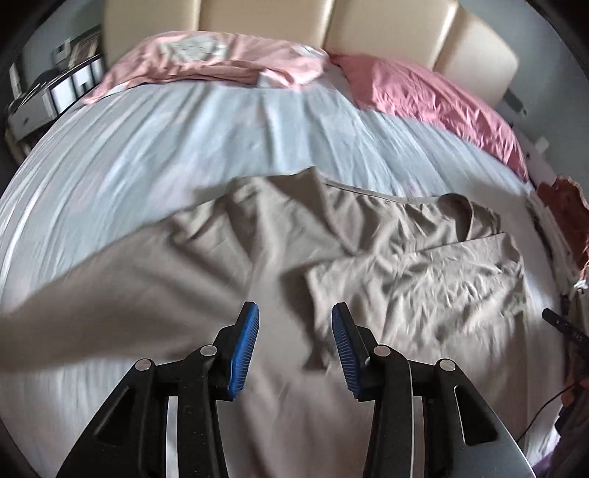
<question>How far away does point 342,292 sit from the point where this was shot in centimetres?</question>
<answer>18.3</answer>
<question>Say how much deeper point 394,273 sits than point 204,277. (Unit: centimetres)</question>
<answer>2.6</answer>
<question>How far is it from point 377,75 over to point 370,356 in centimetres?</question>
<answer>59.9</answer>
